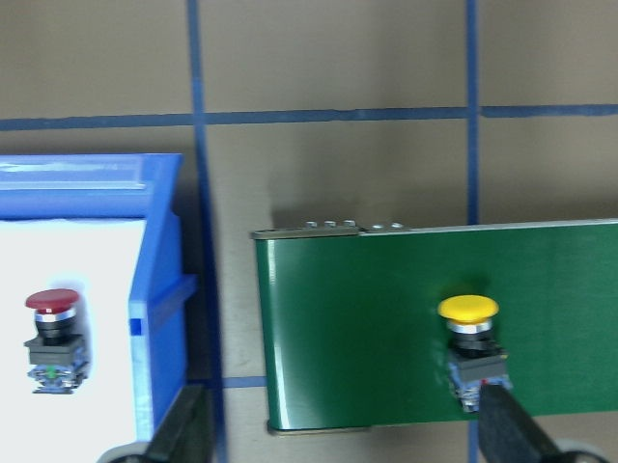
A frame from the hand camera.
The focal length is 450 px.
(1) If a tracker's offset is estimated x minus true x (rightward positive), and it put the estimate on the red button near 52,301 when the truth was the yellow cap near 468,309, is the offset positive or negative?
Solution: negative
(2) If the red button near 52,301 should be pushed away from the yellow cap near 468,309, do the fingers go on its right or left side in the camera image?
Solution: right
